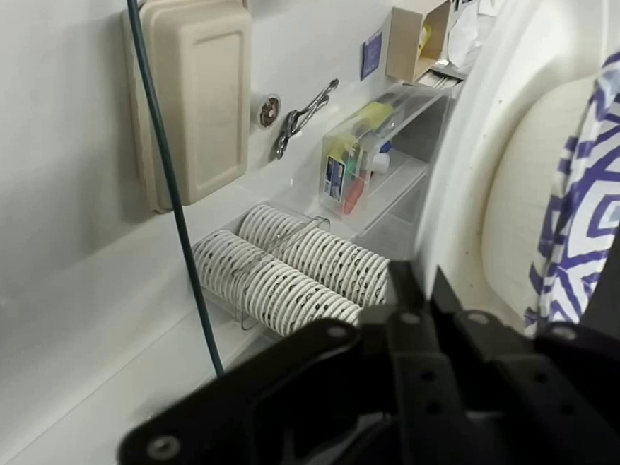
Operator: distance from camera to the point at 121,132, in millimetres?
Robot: Approximately 555 millimetres.
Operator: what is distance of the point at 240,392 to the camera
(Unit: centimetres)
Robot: The camera is 9.8 centimetres from the point at 240,392.
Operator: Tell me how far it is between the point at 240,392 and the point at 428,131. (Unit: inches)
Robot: Estimated: 44.4 inches.
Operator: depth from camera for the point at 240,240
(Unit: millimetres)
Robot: The point at 240,240 sits about 769 millimetres away.
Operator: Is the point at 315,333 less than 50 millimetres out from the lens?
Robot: No.
